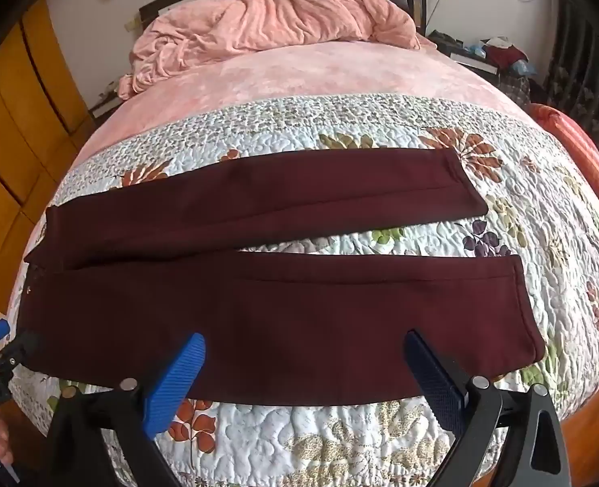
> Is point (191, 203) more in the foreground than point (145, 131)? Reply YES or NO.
YES
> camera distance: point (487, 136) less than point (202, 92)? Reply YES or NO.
YES
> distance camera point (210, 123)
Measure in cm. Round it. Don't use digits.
forty-six centimetres
